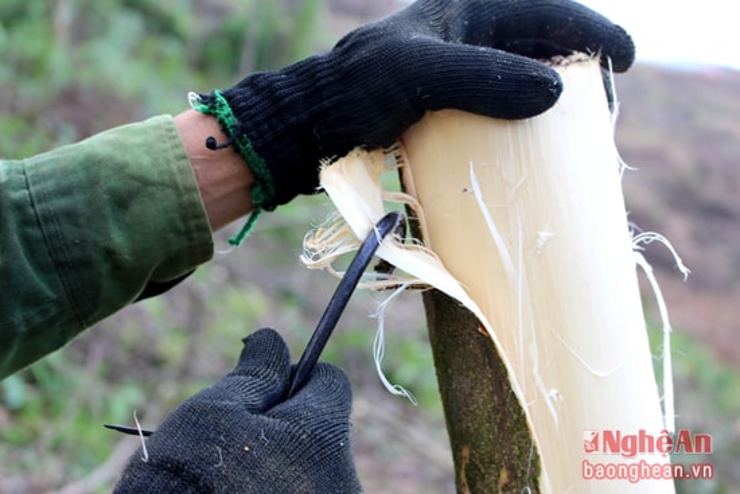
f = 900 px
How much distance separates the camera from the black glove cuff seen at (245, 152)? I need it in centimetres.
=> about 49.4 cm
Checking: how far is the spot at pixel (459, 78) from my camera right now? I need it in centimetres.
=> about 44.4 cm
Length of the straight line joining the black glove cuff seen at (245, 152) and the metal hook tool seen at (327, 314)? I need it in centimetres.
=> about 11.6 cm
Is the metal hook tool seen at (327, 314) nearer than 100 cm to the camera or not?
=> yep
What's the distance from my viewpoint to the spot at pixel (568, 380)? I need it in centimetres.
=> about 43.0 cm
Give the depth of the spot at pixel (37, 295) relative to the camera. I need it in centimetres.
=> about 46.0 cm
From where this photo was taken, how far away is the spot at pixel (285, 107)? I need it in centimetres.
=> about 49.0 cm
Distance between the spot at pixel (285, 107) and the spot at pixel (459, 78) please
I need it in centimetres.
=> about 10.1 cm
